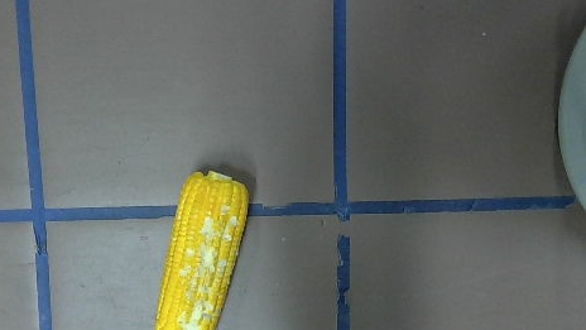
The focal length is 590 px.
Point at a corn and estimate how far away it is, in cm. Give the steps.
Position in the image: (212, 207)
Edges: (161, 282), (225, 296)
Span in the image = √((225 - 161)² + (296 - 282)²) = 66 px
Physical span ≈ 4.8 cm
Depth = focal length · physical span / span in the image = 590 · 4.8 / 66 = 42.9 cm
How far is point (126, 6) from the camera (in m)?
0.442
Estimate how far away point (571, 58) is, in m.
0.419
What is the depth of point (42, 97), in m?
0.451
